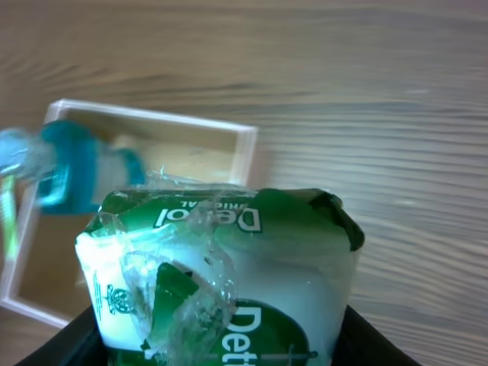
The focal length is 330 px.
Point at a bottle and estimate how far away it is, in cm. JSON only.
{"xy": [76, 167], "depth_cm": 26.1}
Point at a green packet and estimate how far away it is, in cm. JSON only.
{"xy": [283, 233], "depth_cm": 6.2}
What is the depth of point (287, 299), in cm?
6.2
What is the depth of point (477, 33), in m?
0.316
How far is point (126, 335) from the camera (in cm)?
6.5
